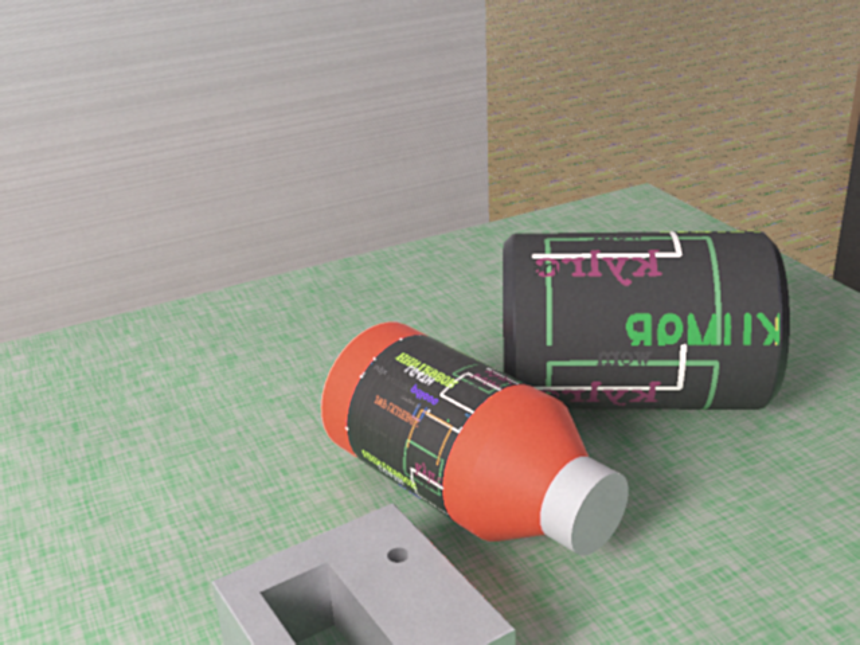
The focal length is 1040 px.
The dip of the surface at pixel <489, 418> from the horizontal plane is 23 degrees.
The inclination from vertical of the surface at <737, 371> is 3 degrees.
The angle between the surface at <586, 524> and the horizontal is 90 degrees.
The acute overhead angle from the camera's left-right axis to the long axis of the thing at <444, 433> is 47 degrees.
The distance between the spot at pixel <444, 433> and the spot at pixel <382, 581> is 6cm.
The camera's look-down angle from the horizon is 29 degrees.
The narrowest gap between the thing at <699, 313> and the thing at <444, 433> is 1cm.
